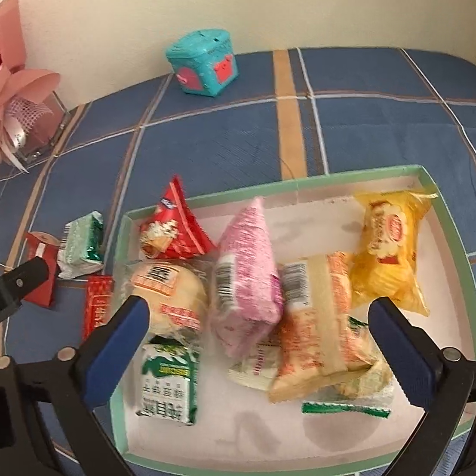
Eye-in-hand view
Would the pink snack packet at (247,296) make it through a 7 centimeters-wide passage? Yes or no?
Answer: yes
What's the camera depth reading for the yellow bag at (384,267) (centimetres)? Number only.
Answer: 15.3
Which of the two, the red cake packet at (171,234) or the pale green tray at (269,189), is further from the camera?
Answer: pale green tray
